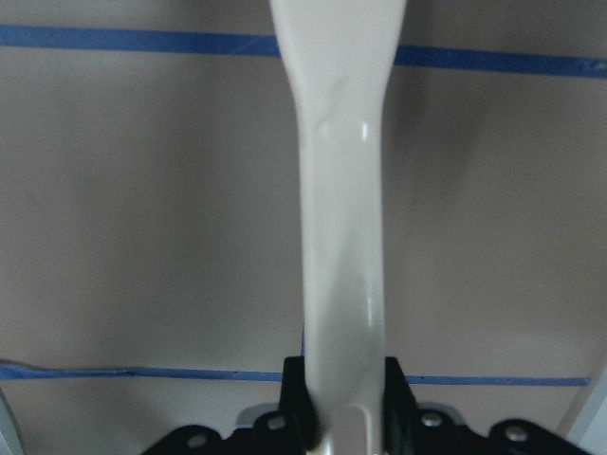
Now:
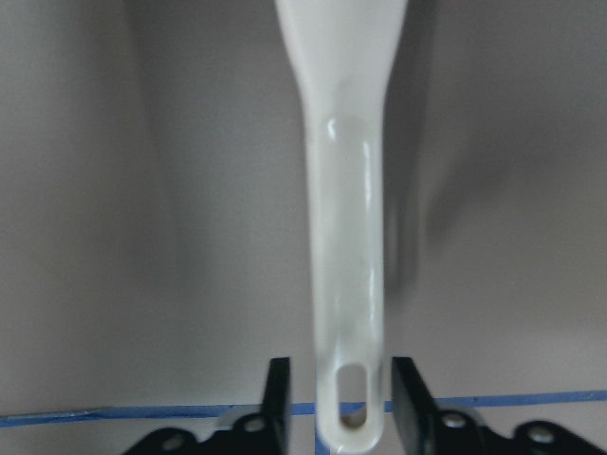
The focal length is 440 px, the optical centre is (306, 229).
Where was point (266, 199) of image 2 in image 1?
[274, 224]
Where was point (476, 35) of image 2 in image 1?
[428, 125]
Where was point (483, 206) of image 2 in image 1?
[431, 237]
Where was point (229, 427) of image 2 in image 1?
on the gripper
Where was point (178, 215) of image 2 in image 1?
[210, 232]
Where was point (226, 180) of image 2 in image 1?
[246, 210]
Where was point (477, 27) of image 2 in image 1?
[429, 120]
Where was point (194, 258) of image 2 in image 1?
[219, 262]
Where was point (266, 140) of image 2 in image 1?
[277, 185]
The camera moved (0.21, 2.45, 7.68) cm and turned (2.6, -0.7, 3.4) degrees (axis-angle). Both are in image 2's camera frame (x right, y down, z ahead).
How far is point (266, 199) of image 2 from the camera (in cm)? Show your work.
In image 1: (274, 224)
Lens distortion: small
With the camera's turn undone = (274, 224) rotated by (-2.6, 0.7, -3.4) degrees = (280, 246)
Disparity in y = 246 - 199 = 47 px
Pixels from centre = 246 - 229 = 17 px
Depth = (focal length × move down - pixels from centre × move ahead) / disparity = (440 × 2.45 - 17 × 7.68) / 47 = (1078 - 130.56) / 47 = 947.44 / 47 = 20.2 cm
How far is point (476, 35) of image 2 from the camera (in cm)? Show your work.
In image 1: (428, 125)
Lens distortion: small
With the camera's turn undone = (428, 125) rotated by (-2.6, 0.7, -3.4) degrees = (427, 138)
Disparity in y = 138 - 35 = 103 px
Pixels from centre = 138 - 229 = -91 px
Depth = (focal length × move down - pixels from centre × move ahead) / disparity = (440 × 2.45 - (-91) × 7.68) / 103 = (1078 - (-698.88)) / 103 = 1776.88 / 103 = 17.3 cm
